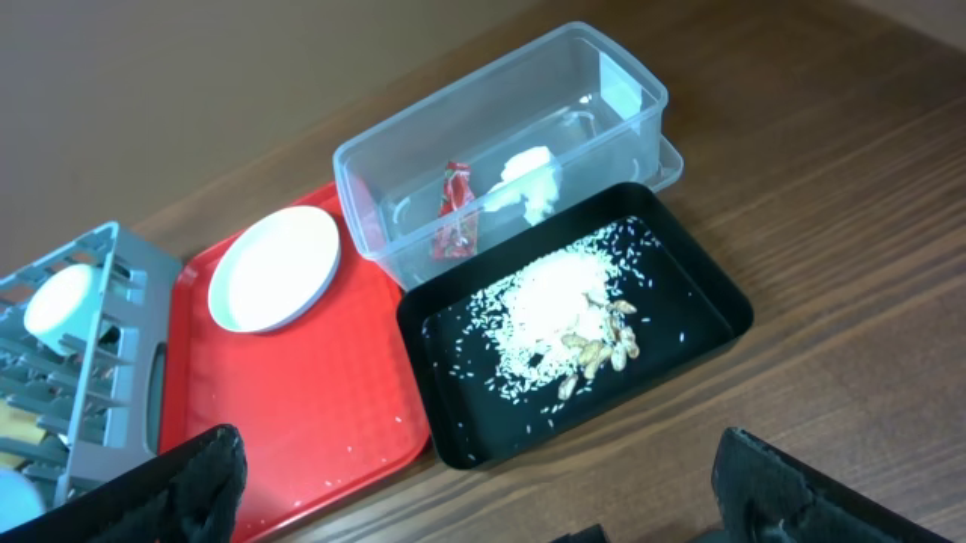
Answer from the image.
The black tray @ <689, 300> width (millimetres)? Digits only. 182
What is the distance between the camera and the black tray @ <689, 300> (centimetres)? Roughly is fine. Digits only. 42
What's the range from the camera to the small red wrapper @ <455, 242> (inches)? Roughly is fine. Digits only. 18
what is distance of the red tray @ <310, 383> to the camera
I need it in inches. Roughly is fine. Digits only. 20
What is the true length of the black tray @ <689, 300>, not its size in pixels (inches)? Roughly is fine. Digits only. 11
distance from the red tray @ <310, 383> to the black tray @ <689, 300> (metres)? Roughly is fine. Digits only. 0.38
